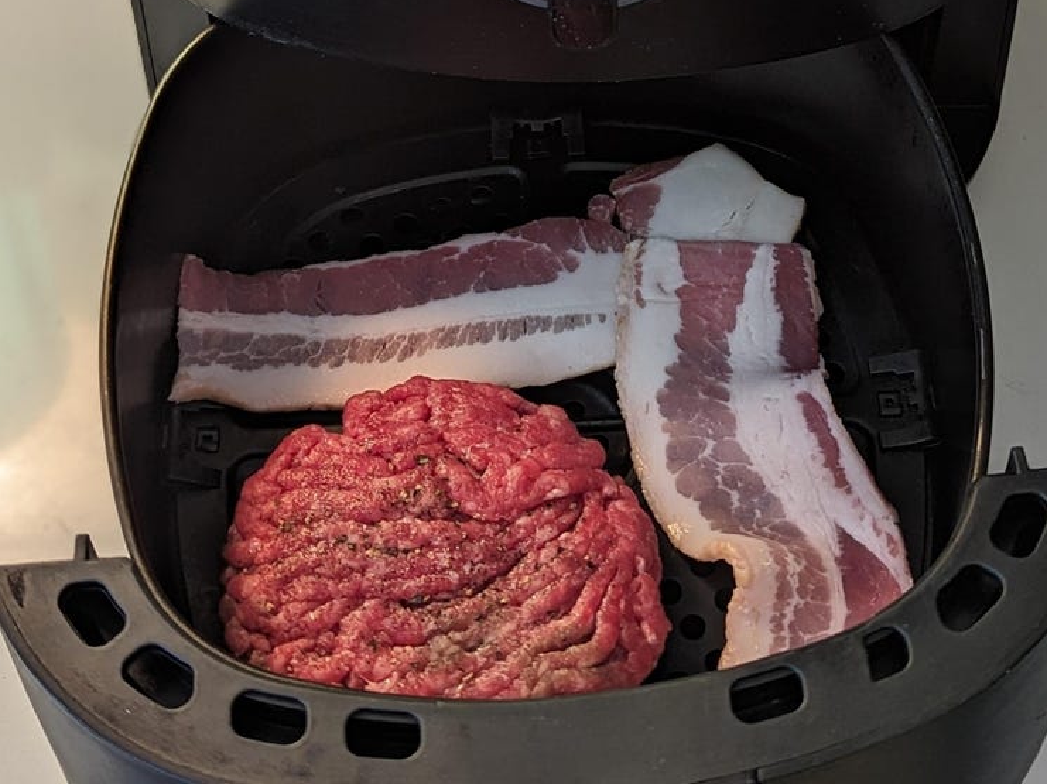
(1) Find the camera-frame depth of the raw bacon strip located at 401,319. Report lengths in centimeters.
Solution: 69.5 centimeters.
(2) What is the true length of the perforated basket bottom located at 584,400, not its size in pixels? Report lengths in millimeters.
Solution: 189 millimeters.
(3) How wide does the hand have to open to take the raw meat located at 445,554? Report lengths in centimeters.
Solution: 10.4 centimeters.
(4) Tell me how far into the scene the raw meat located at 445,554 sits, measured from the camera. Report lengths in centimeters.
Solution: 64.4 centimeters.
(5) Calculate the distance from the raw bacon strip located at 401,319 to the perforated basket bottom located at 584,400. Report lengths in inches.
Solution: 2.0 inches.
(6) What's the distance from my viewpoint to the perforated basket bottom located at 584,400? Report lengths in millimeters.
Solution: 691 millimeters.
